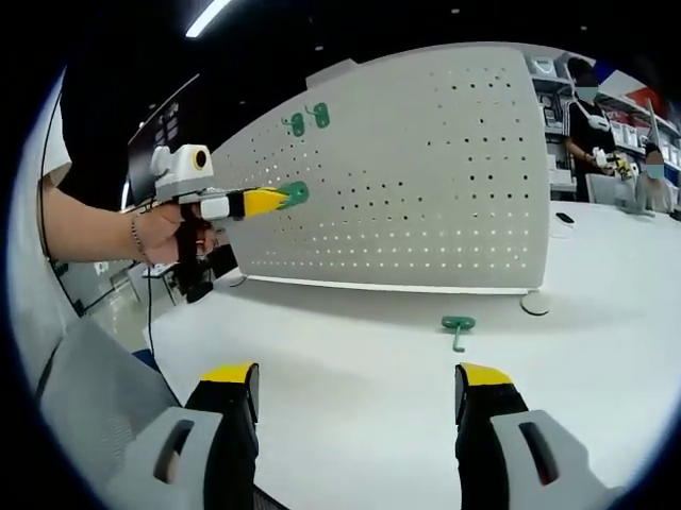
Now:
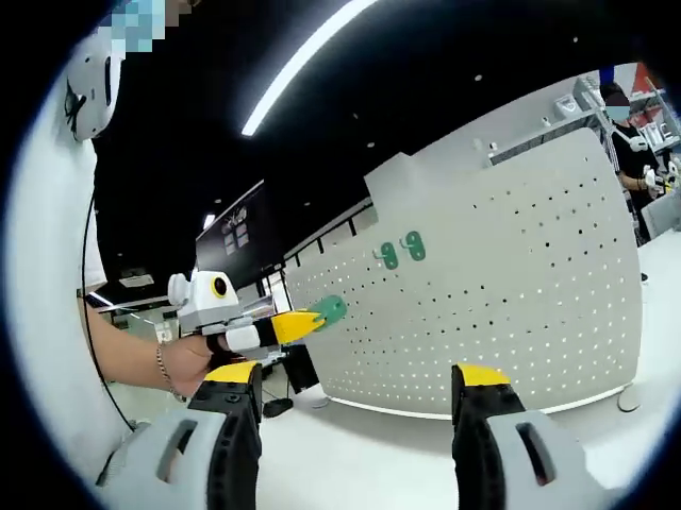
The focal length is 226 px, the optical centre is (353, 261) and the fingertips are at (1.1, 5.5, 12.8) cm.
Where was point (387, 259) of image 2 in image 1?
[295, 127]
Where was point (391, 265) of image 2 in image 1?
[298, 132]
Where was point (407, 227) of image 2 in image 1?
[316, 100]
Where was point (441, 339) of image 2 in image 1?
[354, 214]
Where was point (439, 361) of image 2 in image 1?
[352, 237]
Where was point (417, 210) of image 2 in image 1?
[330, 87]
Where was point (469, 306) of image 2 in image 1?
[382, 182]
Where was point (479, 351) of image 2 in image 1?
[391, 229]
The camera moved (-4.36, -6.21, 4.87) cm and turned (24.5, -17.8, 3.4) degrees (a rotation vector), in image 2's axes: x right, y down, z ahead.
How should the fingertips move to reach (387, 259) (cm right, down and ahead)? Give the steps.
Match in image 1: (295, 127)
Lens distortion: too large to triangulate
Depth by eye ≈ 36.5 cm
Right of the camera = (x - centre x) * depth / focal length = (387 - 353) * 36.5 / 226 = 5.5 cm
Down from the camera = (y - centre y) * depth / focal length = (259 - 261) * 36.5 / 226 = -0.3 cm
Offset = (right, down, depth) - fingertips = (5.5, -0.3, 36.5) - (1.1, 5.5, 12.8) = (4.4, -5.8, 23.7) cm
Between the fingers? no
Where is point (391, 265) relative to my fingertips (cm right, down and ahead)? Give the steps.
Match in image 1: (298, 132)
Lens distortion: too large to triangulate
Depth by eye ≈ 36.2 cm
Right of the camera = (x - centre x) * depth / focal length = (391 - 353) * 36.2 / 226 = 6.1 cm
Down from the camera = (y - centre y) * depth / focal length = (265 - 261) * 36.2 / 226 = 0.6 cm
Offset = (right, down, depth) - fingertips = (6.1, 0.6, 36.2) - (1.1, 5.5, 12.8) = (5.0, -4.9, 23.4) cm
Between the fingers? no
